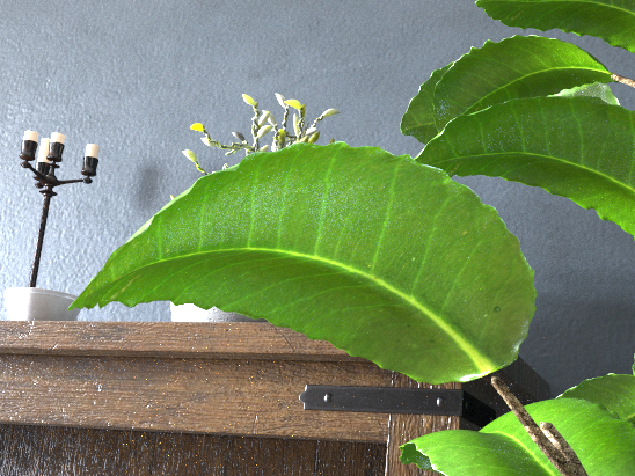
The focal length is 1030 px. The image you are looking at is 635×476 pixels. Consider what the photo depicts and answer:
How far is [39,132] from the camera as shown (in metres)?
2.12

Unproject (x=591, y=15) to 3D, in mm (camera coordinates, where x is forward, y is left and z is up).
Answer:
(946, -255, 207)

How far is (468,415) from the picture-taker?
4.05 ft

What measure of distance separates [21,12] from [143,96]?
1.35ft

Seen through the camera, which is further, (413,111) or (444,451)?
(413,111)

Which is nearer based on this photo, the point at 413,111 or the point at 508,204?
the point at 413,111

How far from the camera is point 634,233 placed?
0.83 metres

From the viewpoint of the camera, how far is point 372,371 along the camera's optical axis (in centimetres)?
126

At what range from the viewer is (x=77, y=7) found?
219 cm

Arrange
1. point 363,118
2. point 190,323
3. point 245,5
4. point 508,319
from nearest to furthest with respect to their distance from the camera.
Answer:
point 508,319 < point 190,323 < point 363,118 < point 245,5

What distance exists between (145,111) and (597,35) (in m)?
1.23

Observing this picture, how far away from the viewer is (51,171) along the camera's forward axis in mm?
1906

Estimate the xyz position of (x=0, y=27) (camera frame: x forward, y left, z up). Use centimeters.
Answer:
(225, 69, 46)

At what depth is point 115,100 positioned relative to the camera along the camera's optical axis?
2075 millimetres

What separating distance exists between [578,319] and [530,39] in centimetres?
71

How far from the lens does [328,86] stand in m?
1.90

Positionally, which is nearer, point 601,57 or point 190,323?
point 190,323

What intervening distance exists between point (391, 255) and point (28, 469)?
1468 mm

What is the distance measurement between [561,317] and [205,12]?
3.11 ft

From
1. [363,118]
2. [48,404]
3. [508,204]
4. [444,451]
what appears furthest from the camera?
[363,118]

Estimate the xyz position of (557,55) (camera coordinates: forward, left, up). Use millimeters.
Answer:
(1021, -241, 184)

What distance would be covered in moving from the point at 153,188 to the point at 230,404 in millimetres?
757

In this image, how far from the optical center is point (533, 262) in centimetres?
166
